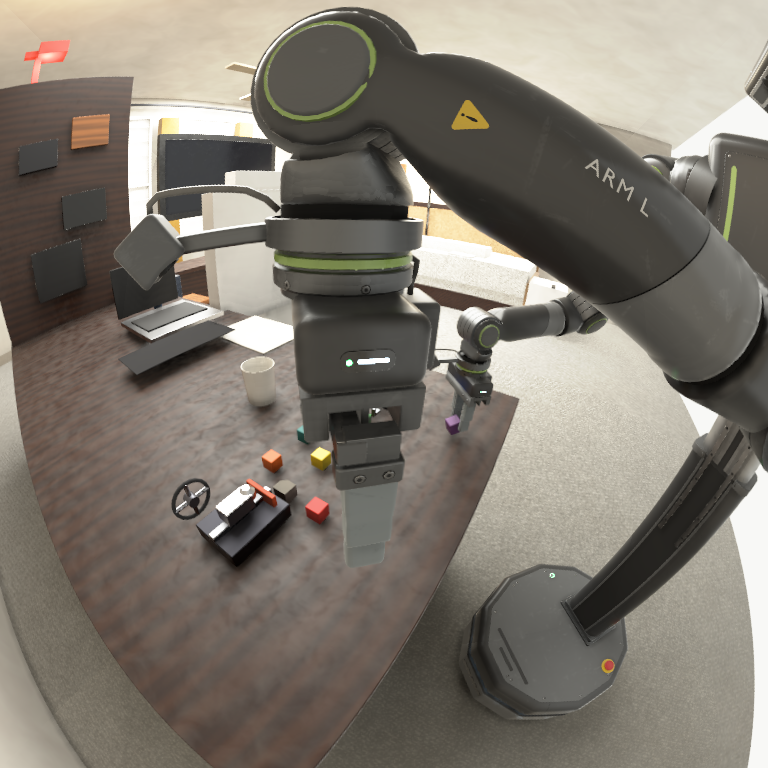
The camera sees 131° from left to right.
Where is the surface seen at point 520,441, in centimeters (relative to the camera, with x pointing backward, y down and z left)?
(-188.1, 34.4, -81.6)

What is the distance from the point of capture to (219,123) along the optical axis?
3698mm

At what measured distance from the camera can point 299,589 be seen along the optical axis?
0.395 metres

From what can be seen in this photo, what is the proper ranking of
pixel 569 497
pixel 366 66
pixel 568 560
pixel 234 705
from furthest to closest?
pixel 569 497, pixel 568 560, pixel 234 705, pixel 366 66

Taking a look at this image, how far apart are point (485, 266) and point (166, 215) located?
3.399 metres

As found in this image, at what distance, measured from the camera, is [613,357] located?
318.2cm

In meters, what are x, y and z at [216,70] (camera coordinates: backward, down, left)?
(-2.374, -3.705, 1.979)

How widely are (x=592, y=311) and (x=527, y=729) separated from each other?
1.239m

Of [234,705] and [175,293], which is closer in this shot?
[234,705]

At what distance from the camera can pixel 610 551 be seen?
1.179 metres

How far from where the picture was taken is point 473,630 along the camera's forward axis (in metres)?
0.804

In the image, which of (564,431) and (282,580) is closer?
(282,580)

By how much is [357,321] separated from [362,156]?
0.187ft

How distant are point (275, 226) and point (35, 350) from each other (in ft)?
5.862

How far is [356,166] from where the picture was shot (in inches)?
3.75

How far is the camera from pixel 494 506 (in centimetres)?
145.3

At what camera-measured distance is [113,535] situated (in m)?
0.399

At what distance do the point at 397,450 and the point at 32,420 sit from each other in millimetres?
1126

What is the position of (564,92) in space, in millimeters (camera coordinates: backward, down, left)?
(-2533, -3498, -2166)

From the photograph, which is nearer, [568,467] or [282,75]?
[282,75]

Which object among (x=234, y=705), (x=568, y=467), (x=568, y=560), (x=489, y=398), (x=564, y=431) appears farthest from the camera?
(x=564, y=431)

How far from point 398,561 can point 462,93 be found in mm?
514

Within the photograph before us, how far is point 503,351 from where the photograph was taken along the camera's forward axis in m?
3.012
